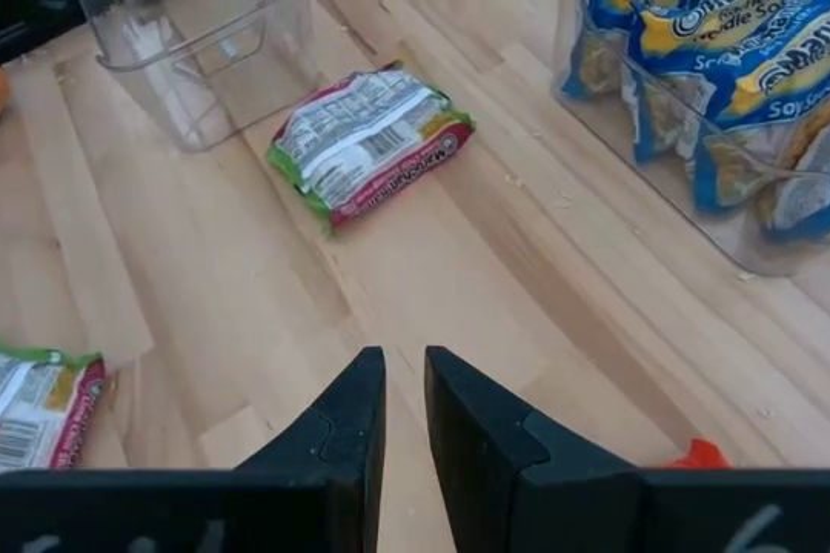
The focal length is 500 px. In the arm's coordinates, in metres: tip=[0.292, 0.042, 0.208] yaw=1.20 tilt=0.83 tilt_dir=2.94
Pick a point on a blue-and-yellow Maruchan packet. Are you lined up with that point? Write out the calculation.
Blue-and-yellow Maruchan packet: at (787, 92)
Spot straight below the gripper: (446, 466)
Gap right in the image ≈ 0.222 m
Gap up in the image ≈ 0.203 m
Image right, in the arm's axes = (cos(yaw), sin(yaw)) = (cos(1.20), sin(1.20)) = (0.362, 0.932)
Image up, in the arm's axes = (-sin(yaw), cos(yaw)) = (-0.932, 0.362)
Move = gap right * image right + gap up * image up = 0.222 * (0.362, 0.932) + 0.203 * (-0.932, 0.362) = (-0.109, 0.280) m
New position = tip + move = (0.292, 0.042) + (-0.109, 0.280) = (0.183, 0.322) m
Length of the move = sqrt((-0.109)^2 + 0.280^2) = 0.300 m
Lined up (within 0.02 m)? 0.300 >= 0.02, so no
